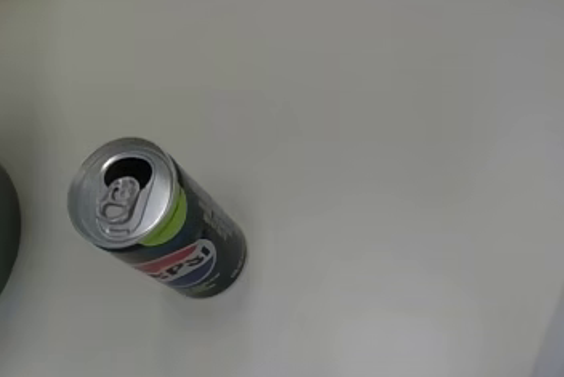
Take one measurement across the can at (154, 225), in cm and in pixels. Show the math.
Physical span ~ 4.8 cm
Endpoints: (122, 258), (196, 183)
Apparent span = sqrt((196 - 122)**2 + (258 - 183)**2) = 105 px
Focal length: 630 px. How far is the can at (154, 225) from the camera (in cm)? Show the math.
Distance = focal length * physical span / apparent span = 630 * 4.8 / 105 = 28.8 cm
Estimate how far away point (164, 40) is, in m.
0.426
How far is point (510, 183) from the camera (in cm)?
34.9
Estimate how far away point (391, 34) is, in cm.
39.1
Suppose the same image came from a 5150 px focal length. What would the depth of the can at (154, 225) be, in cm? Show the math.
Distance = focal length * physical span / apparent span = 5150 * 4.8 / 105 = 235.4 cm
